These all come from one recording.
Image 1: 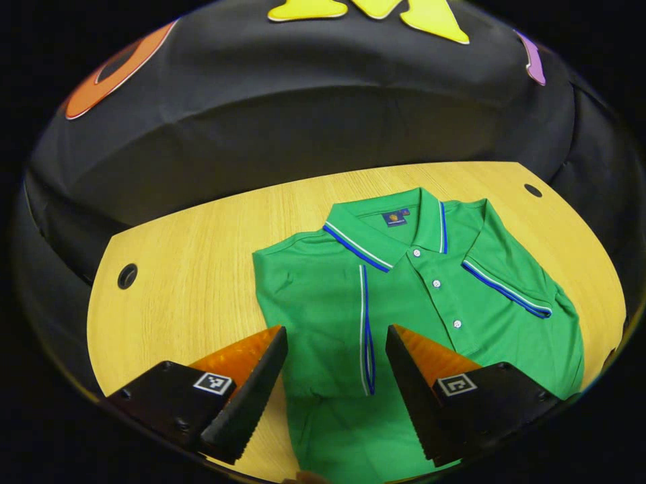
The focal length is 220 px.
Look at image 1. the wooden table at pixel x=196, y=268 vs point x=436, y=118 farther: point x=436, y=118
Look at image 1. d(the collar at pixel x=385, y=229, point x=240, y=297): 0.193 metres
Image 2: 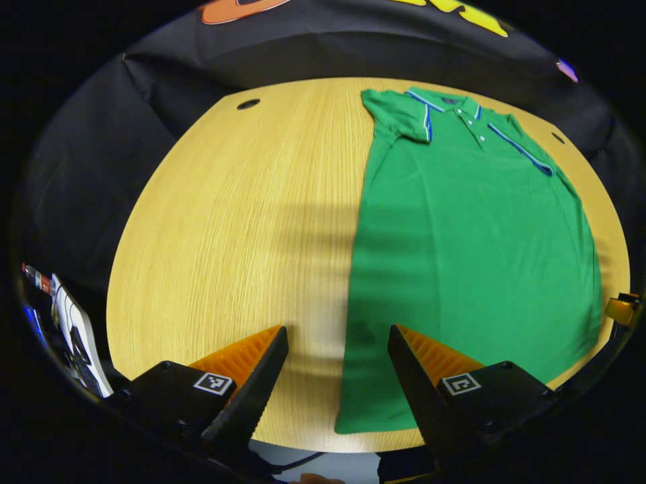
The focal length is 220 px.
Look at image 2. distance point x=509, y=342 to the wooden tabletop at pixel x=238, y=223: 0.306 metres
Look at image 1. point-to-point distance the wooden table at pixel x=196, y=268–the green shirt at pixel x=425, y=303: 0.277 metres
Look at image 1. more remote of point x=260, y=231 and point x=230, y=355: point x=260, y=231
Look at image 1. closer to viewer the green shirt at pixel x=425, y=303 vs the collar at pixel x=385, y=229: the green shirt
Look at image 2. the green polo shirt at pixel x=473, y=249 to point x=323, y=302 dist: 0.150 metres
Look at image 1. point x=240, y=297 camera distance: 0.216 metres
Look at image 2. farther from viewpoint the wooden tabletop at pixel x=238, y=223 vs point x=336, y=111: point x=336, y=111
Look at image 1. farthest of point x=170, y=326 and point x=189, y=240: point x=189, y=240
